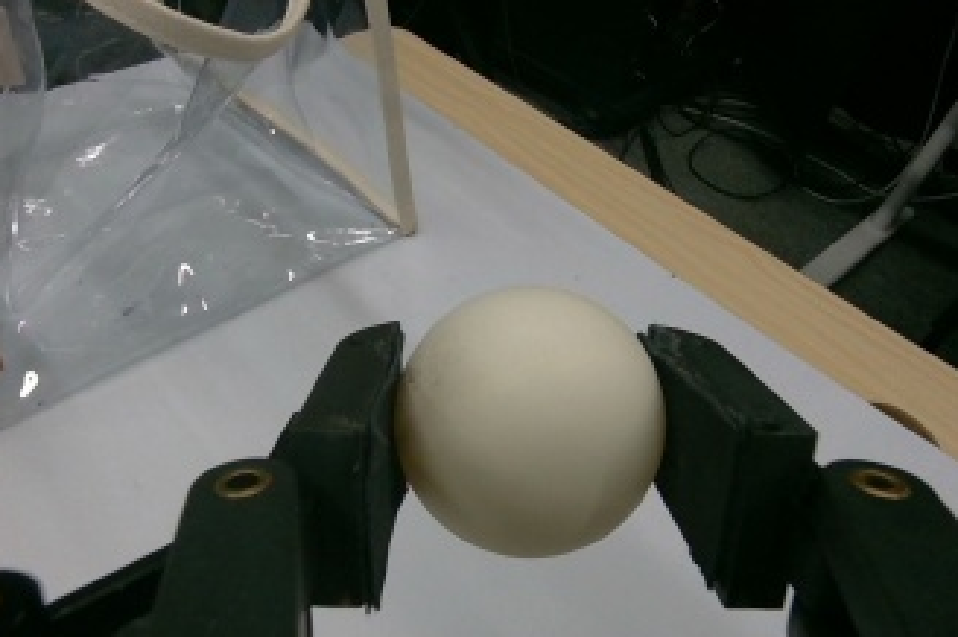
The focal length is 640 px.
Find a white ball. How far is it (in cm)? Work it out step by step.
Location: (530, 416)
Edges: (530, 290), (530, 556)
Size in pixels = 556 - 290 = 266 px
Actual size ≈ 3.7 cm
Distance = focal length * actual size / size in pixels = 640 * 3.7 / 266 = 8.9 cm
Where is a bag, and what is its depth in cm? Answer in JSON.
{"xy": [92, 211], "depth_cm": 37.5}
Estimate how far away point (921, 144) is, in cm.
151.6
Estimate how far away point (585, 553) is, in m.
0.26
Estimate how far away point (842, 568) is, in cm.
6.1
